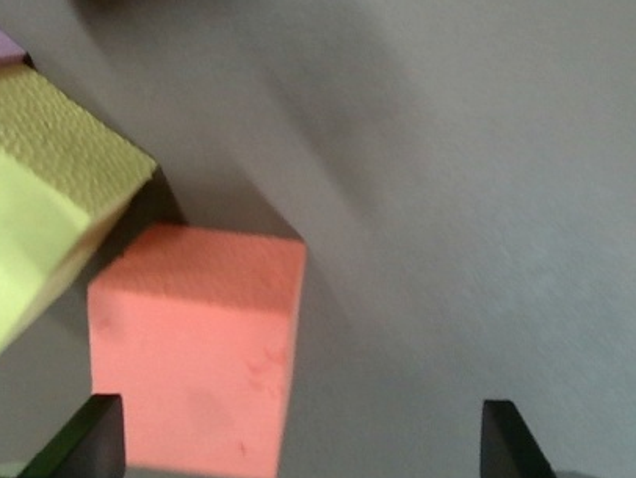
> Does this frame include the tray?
no
